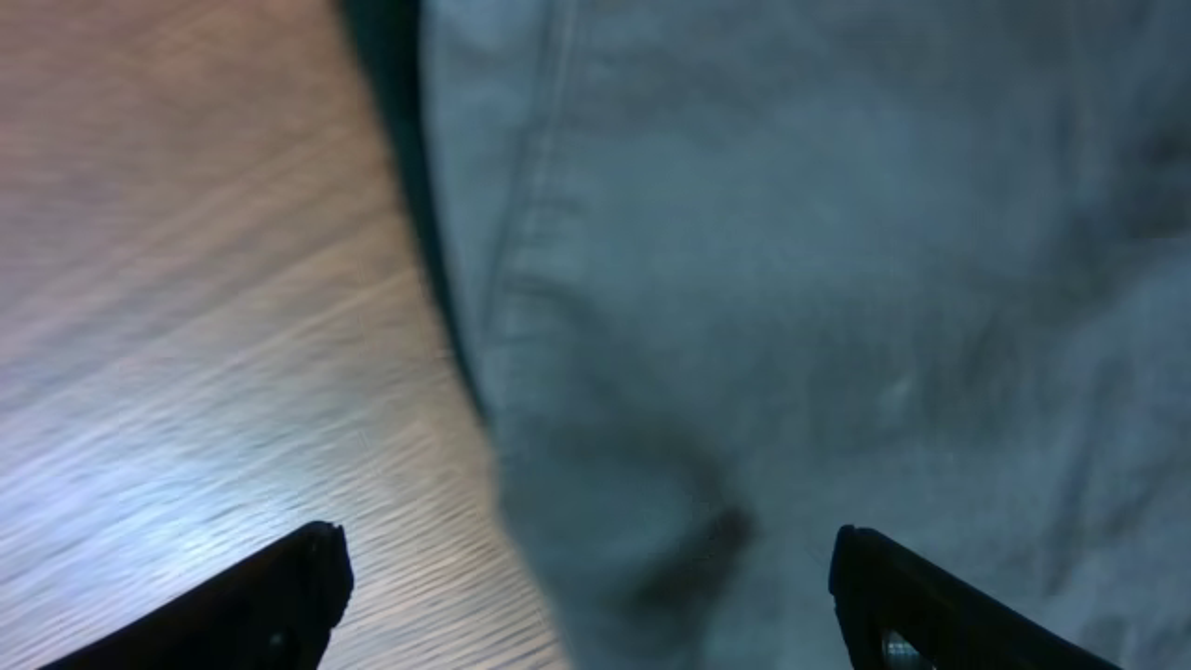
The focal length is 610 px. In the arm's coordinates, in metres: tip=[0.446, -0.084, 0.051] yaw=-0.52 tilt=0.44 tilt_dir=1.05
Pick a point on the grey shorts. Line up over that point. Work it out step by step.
Grey shorts: pixel (840, 280)
Where the gripper would land: (589, 488)
Offset right in the picture ≈ 0.056 m
Offset up in the picture ≈ 0.048 m
Picture right, in the arm's axes = (cos(yaw), sin(yaw)) = (cos(-0.52), sin(-0.52)) = (0.868, -0.497)
Picture up, in the arm's axes = (-sin(yaw), cos(yaw)) = (0.497, 0.868)
Move = offset right × picture right + offset up × picture up = 0.056 × (0.868, -0.497) + 0.048 × (0.497, 0.868) = (0.072, 0.014) m
Goal = tip + move = (0.446, -0.084) + (0.072, 0.014) = (0.518, -0.070) m
Distance to move = √(0.072² + 0.014²) = 0.073 m
Lined up to begin with (within 0.02 m)? 0.073 ≥ 0.02, so no
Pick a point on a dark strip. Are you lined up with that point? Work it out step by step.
Dark strip: pixel (402, 112)
Where the gripper would land: (589, 488)
Offset right in the picture ≈ -0.045 m
Offset up in the picture ≈ 0.088 m
Picture right, in the arm's axes = (cos(yaw), sin(yaw)) = (cos(-0.52), sin(-0.52)) = (0.868, -0.497)
Picture up, in the arm's axes = (-sin(yaw), cos(yaw)) = (0.497, 0.868)
Move = offset right × picture right + offset up × picture up = -0.045 × (0.868, -0.497) + 0.088 × (0.497, 0.868) = (0.005, 0.099) m
Goal = tip + move = (0.446, -0.084) + (0.005, 0.099) = (0.451, 0.015) m
Distance to move = √(0.005² + 0.099²) = 0.099 m
Lined up (within 0.02 m)? 0.099 ≥ 0.02, so no
